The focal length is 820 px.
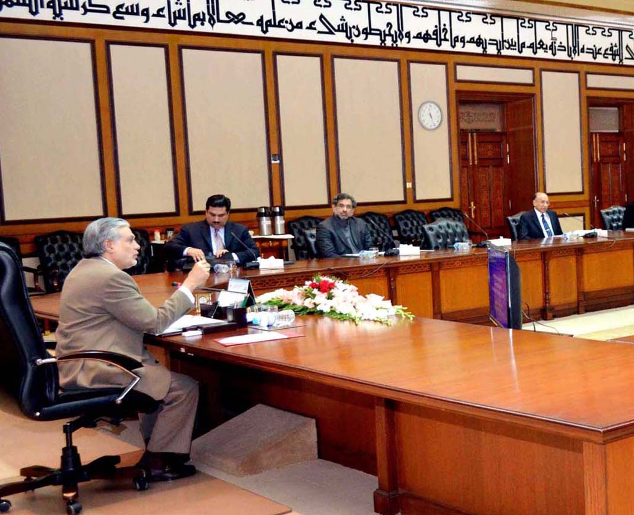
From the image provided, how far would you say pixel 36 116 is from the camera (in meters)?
7.63

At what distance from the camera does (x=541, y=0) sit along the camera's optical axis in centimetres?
992

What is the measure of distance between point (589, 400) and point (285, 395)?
78.4 inches

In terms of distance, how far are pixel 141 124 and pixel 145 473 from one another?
5.44 metres

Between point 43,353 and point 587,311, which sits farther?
point 587,311

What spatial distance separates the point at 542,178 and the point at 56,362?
931cm

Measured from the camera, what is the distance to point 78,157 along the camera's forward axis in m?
7.83

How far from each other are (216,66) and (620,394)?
7.13m

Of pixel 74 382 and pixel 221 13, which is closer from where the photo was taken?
pixel 74 382

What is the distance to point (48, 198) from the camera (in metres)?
7.67

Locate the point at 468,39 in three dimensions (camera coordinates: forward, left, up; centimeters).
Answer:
(1046, -195, 279)

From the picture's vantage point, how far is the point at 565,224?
11556 millimetres

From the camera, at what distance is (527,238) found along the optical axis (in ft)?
27.2

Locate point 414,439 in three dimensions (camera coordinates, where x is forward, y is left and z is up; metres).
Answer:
(2.91, -0.35, -0.65)

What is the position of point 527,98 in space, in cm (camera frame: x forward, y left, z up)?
(1118, -288, 218)

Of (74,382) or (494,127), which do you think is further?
(494,127)

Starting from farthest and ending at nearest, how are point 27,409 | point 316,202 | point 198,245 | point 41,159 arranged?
point 316,202
point 41,159
point 198,245
point 27,409

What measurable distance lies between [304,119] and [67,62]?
269 centimetres

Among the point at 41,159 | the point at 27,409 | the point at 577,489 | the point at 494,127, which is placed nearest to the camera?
the point at 577,489

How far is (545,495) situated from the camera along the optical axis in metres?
2.43

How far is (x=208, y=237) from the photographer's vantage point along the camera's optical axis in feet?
21.2

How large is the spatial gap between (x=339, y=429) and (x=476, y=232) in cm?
721

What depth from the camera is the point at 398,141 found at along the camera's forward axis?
9970 mm
